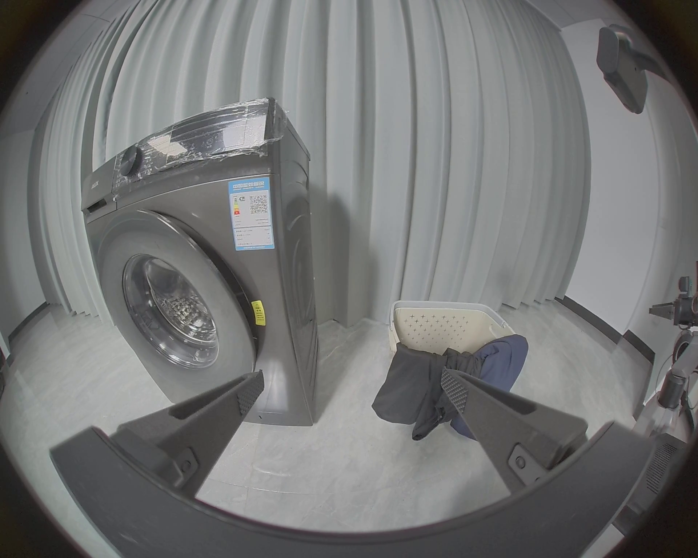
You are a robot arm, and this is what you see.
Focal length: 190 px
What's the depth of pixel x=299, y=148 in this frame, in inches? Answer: Its depth is about 15.5 in.
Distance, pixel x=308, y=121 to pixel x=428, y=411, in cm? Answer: The distance is about 106.8 cm.
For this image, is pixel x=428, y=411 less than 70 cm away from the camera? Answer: yes
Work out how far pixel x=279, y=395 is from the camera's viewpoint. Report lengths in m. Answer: Approximately 0.433 m.
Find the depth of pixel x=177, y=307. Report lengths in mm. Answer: It's roughly 379 mm from the lens.
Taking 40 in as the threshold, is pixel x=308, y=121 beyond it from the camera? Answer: no
